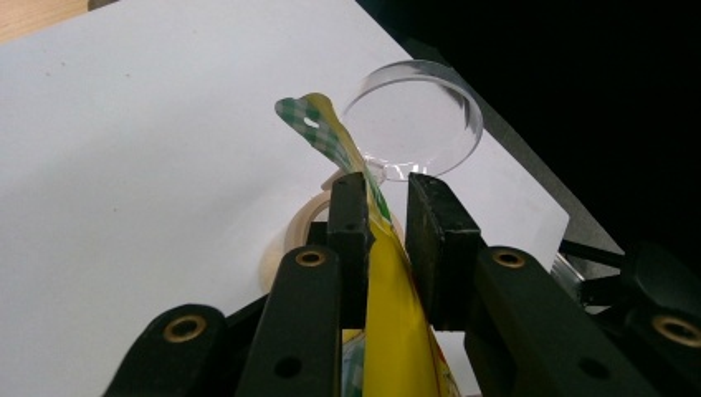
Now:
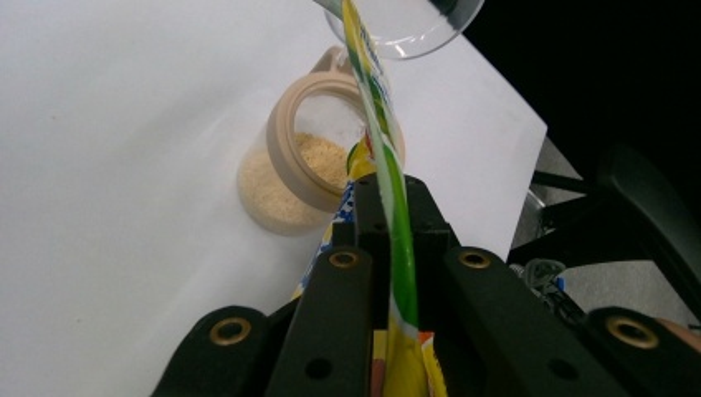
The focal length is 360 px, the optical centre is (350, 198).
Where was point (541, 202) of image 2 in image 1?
[580, 275]
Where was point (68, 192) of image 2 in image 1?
[116, 275]
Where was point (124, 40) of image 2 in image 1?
[179, 143]
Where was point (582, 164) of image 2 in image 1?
[623, 240]
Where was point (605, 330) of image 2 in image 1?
on the gripper
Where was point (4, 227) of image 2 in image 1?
[62, 305]
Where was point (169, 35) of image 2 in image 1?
[216, 137]
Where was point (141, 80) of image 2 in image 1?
[188, 176]
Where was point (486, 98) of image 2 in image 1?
[505, 188]
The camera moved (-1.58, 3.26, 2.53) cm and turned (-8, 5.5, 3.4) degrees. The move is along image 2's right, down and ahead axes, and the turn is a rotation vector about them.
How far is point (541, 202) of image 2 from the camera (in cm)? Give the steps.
In image 1: (580, 275)
Lens distortion: small
Corrected for the turn = (580, 275) rotated by (8, -5.5, -3.4) degrees = (533, 209)
Parallax in x = 533 - 541 = -8 px, too small to triangulate
Depth by eye ≈ 148.9 cm
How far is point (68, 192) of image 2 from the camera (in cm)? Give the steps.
In image 1: (116, 275)
Lens distortion: small
Corrected for the turn = (116, 275) rotated by (8, -5.5, -3.4) degrees = (74, 242)
Parallax in y = 242 - 192 = 50 px
Pixels from centre = 242 - 198 = 44 px
Depth = (focal length * move down - pixels from centre * move ahead) / parallax = (360 * 3.26 - 44 * 2.53) / 50 = (1173.6 - 111.32) / 50 = 1062.28 / 50 = 21.2 cm
